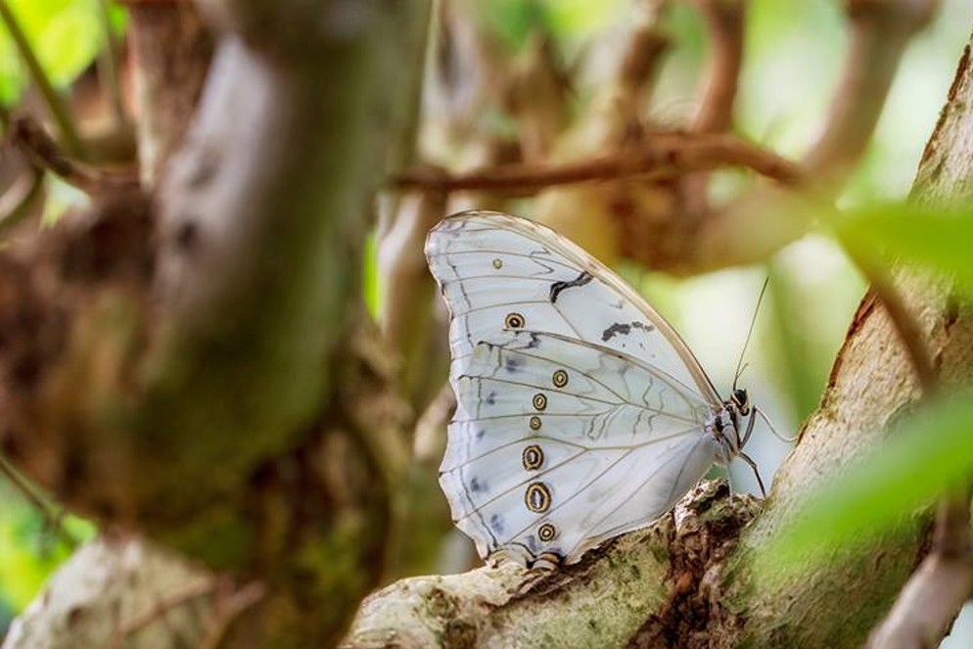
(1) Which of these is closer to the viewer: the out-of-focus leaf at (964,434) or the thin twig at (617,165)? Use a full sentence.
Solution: Between the out-of-focus leaf at (964,434) and the thin twig at (617,165), the lens is nearest to the out-of-focus leaf.
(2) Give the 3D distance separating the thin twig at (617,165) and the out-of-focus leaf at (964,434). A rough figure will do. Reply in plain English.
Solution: Straight-line distance, the thin twig at (617,165) to the out-of-focus leaf at (964,434): 0.15 m.
